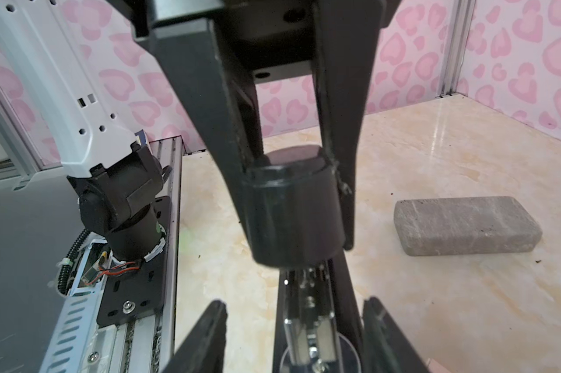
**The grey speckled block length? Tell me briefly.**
I'd say 168 mm.

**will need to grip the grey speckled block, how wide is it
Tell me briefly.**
70 mm, roughly.

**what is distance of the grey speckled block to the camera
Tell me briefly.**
That's 366 mm.

